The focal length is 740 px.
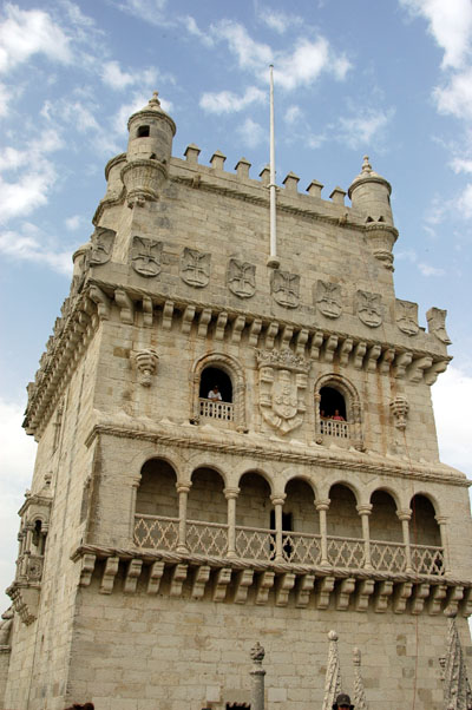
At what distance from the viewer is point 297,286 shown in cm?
2155

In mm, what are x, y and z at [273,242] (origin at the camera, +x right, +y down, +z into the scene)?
(1139, -3454, 22766)

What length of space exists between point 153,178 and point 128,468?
9.38 metres

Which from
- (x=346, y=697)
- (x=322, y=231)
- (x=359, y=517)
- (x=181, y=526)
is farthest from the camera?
(x=322, y=231)

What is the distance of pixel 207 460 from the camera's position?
59.0 ft

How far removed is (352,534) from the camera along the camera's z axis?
65.8ft

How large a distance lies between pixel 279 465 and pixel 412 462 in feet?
14.1

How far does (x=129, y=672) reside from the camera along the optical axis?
51.9 feet

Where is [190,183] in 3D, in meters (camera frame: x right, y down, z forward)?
(-1.41, -5.32, 23.03)

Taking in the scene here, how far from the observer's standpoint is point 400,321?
2264 cm

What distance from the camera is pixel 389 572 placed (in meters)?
18.6

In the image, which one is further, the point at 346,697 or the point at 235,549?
the point at 235,549

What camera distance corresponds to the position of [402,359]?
21984mm

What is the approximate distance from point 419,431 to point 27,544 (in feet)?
38.7

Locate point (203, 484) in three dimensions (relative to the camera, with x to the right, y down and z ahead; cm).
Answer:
(-83, 331, 1903)

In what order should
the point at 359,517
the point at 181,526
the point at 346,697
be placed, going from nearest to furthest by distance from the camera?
the point at 346,697 < the point at 181,526 < the point at 359,517

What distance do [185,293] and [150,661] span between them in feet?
30.2

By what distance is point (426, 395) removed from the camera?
22.2 m

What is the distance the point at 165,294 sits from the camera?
19.7 metres

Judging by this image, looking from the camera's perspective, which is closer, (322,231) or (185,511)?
(185,511)

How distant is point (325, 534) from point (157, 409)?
5209 millimetres

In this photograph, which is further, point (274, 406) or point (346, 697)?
point (274, 406)

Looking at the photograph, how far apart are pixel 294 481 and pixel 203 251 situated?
6998 millimetres
